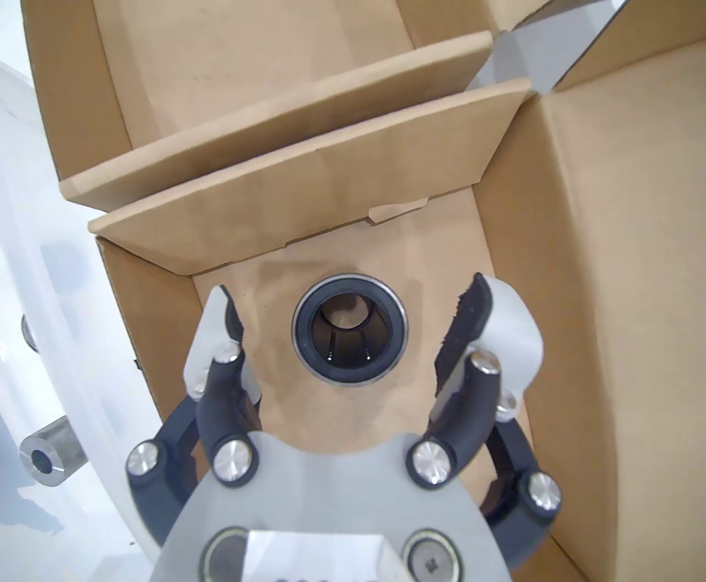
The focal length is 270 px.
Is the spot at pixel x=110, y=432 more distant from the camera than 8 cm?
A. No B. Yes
B.

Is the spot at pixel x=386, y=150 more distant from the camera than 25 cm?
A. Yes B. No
B.

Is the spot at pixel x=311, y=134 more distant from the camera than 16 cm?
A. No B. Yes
A.

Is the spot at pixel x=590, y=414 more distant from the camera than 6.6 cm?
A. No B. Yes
B.

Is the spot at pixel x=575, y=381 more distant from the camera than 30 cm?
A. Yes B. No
B.

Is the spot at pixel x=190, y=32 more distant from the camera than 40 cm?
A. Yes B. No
B.

